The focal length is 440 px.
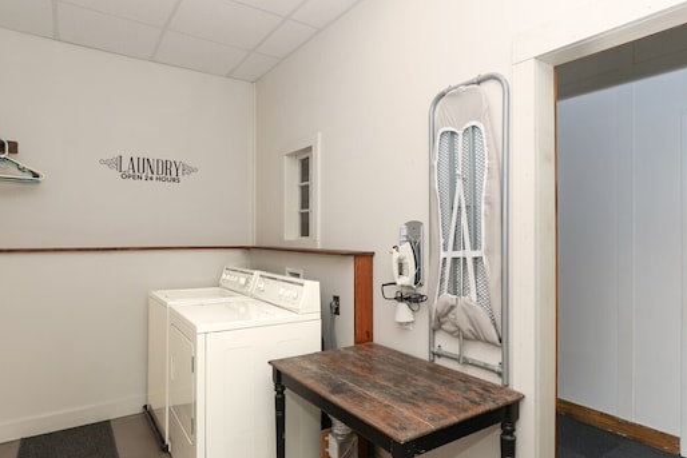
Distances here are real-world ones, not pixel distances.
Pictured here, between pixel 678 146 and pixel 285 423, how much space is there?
9.61 feet

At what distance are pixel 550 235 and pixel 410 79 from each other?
3.57 ft

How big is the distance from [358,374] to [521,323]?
72cm

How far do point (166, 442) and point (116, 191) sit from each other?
1.93m

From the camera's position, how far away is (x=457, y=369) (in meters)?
2.00

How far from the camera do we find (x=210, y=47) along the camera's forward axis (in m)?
3.34

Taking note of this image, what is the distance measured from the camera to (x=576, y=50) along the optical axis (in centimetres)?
163

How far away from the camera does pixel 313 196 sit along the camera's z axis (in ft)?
10.3

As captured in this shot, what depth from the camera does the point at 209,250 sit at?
3655mm

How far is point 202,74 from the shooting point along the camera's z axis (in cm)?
383

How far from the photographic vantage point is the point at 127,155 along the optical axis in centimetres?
349

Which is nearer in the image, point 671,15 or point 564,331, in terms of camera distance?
point 671,15

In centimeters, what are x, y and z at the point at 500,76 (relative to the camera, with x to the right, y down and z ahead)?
(65, -63, 182)

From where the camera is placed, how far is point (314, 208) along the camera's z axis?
3113 millimetres

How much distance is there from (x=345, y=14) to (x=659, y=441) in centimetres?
341

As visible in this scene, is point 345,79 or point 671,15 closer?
point 671,15

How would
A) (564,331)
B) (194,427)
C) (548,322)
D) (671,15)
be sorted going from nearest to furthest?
(671,15) → (548,322) → (194,427) → (564,331)

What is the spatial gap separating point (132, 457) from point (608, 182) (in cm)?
368

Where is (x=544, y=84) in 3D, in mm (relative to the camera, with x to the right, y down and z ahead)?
(792, -567, 1736)

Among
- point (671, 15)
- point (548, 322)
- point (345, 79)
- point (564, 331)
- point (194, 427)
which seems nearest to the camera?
point (671, 15)

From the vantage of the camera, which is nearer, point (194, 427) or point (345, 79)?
point (194, 427)

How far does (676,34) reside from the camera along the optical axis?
2.43m

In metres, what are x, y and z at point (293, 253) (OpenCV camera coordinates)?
(-0.36, 0.17, 3.10)
